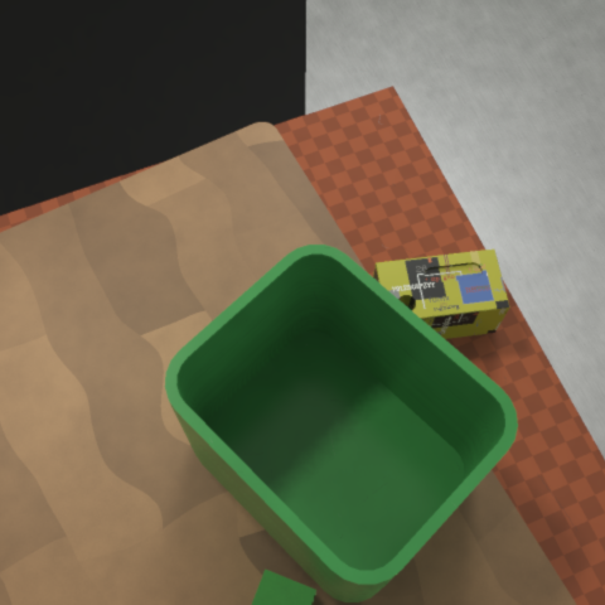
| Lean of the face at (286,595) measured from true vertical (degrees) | 90 |
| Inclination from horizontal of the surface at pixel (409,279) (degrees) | 0 |
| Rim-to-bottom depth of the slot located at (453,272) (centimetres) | 0.3 |
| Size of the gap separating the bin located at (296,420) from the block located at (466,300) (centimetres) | 1.6 |
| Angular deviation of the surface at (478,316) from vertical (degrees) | 1 |
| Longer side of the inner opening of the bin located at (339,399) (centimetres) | 16.0 |
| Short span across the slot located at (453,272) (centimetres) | 1.3 |
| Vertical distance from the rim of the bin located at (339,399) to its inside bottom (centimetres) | 12.5 |
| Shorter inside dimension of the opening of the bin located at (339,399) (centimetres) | 12.6 |
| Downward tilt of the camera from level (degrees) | 66 |
